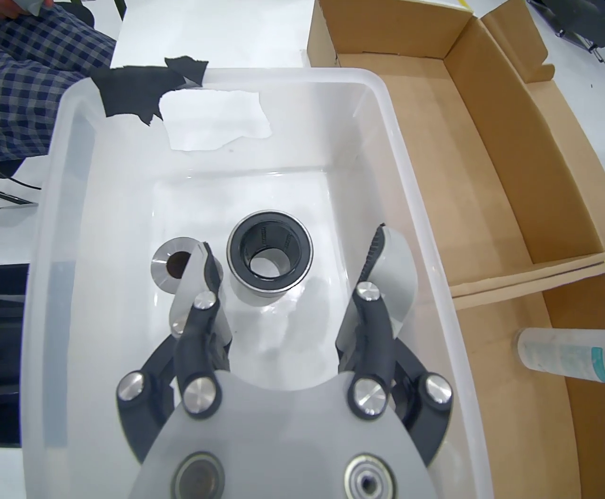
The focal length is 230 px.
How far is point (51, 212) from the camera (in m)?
0.104
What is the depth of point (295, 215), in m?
0.218
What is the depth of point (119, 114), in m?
0.142
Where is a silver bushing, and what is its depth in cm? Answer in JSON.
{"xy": [163, 270], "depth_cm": 14.4}
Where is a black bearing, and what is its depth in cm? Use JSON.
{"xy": [241, 251], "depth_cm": 13.9}
